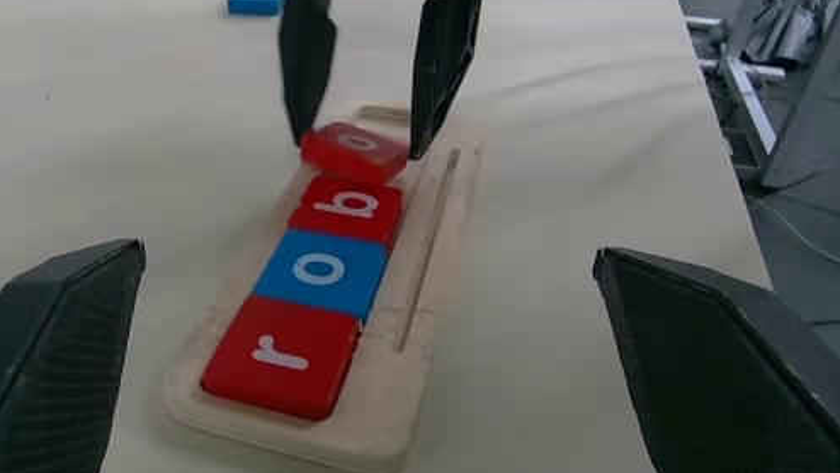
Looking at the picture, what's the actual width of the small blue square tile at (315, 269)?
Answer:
2.9 cm.
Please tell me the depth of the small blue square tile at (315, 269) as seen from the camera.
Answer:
17.6 cm.
